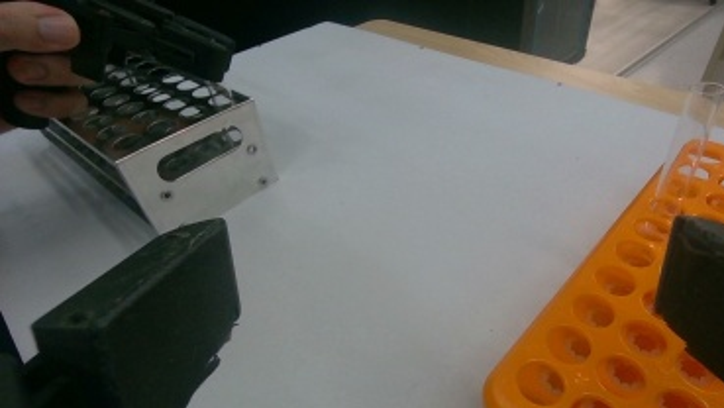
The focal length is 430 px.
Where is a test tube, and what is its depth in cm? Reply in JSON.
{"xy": [705, 93], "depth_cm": 19.1}
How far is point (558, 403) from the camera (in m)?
0.16
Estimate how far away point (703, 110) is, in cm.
19.5
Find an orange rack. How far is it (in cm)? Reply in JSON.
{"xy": [605, 403], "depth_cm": 15.9}
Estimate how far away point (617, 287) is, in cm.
20.2
